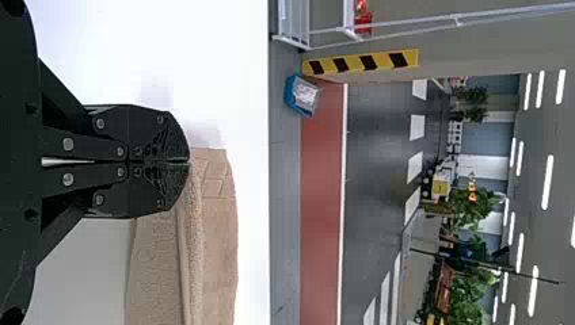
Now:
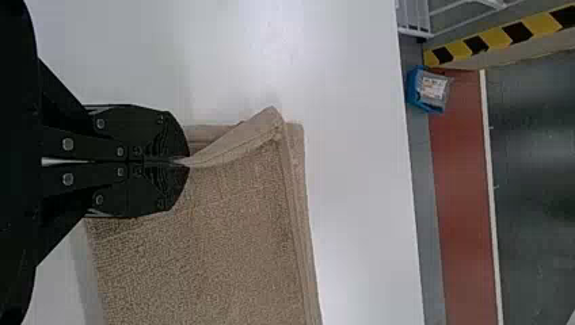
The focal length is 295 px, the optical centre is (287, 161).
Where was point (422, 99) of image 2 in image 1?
[297, 103]
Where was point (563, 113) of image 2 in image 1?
[397, 125]
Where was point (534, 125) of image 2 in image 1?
[378, 132]
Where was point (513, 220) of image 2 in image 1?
[356, 206]
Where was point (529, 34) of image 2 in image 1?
[375, 66]
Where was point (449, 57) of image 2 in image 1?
[321, 70]
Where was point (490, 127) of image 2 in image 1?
[347, 132]
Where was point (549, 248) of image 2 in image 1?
[378, 228]
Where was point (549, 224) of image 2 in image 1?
[380, 209]
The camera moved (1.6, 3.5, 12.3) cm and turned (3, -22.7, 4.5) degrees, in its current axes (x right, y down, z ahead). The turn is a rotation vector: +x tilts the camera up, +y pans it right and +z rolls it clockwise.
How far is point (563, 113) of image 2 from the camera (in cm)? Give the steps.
In image 1: (397, 125)
Lens distortion: small
With the camera's turn undone = (397, 125) rotated by (-3, 22.7, -4.5) degrees = (558, 117)
Shift in x = 558 - 563 = -5 px, too small to triangulate
Depth ~ 388.5 cm
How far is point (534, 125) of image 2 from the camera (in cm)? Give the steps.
In image 1: (378, 132)
Lens distortion: small
With the camera's turn undone = (378, 132) rotated by (-3, 22.7, -4.5) degrees = (529, 129)
Shift in x = 529 - 534 = -5 px, too small to triangulate
Depth ~ 318.9 cm
